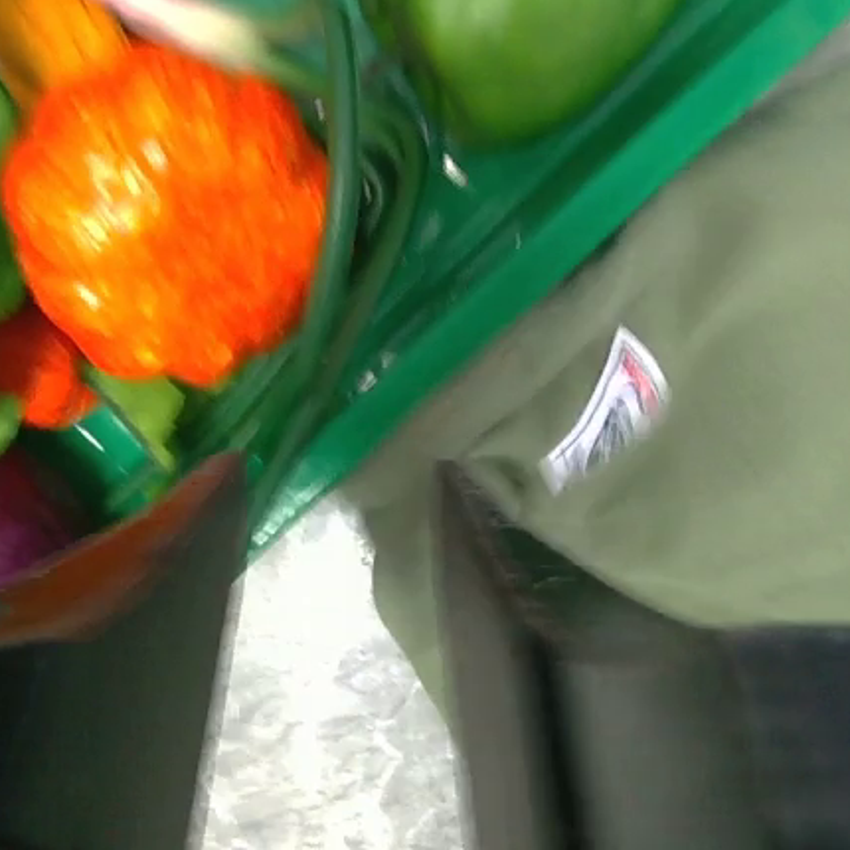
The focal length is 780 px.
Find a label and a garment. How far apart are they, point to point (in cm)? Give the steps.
Label: at (631, 394), depth ~ 22.4 cm
Garment: at (811, 285), depth ~ 21.1 cm
Difference across the image ~ 5.4 cm
Depth difference = 22.4 - 21.1 = 1.3 cm
Total distance = sqrt(difference across the image**2 + depth difference**2) = sqrt(5.4**2 + 1.3**2) = 5.6 cm
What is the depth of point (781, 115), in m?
0.210
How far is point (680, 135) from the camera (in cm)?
16.0
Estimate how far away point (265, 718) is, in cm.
26.8
